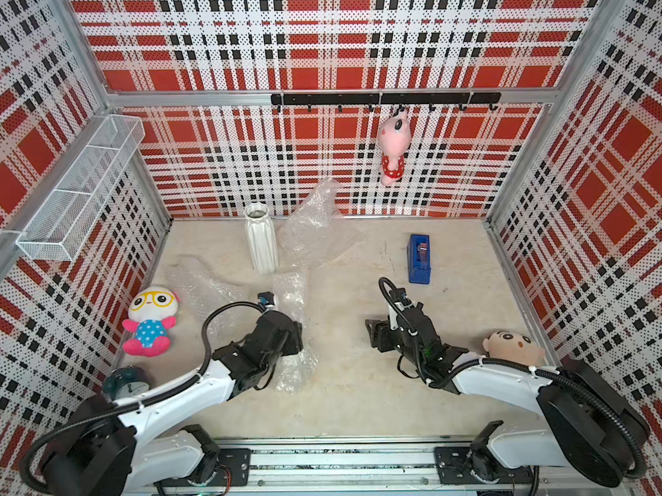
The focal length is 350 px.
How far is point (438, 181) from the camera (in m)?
1.18
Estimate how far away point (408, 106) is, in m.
0.96
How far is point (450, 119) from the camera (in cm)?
99.1
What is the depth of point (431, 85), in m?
0.91
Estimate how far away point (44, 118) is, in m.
0.72
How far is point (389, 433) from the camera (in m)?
0.80
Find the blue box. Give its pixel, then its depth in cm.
(419, 269), 102.3 cm
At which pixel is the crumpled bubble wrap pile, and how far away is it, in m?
(313, 235), 1.184 m
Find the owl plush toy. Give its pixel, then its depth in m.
(152, 310), 0.931 m
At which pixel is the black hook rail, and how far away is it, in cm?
(464, 99), 90.8 cm
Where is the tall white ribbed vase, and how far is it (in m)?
(262, 232), 0.944 m
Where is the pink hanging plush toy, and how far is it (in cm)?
(394, 130), 91.1 cm
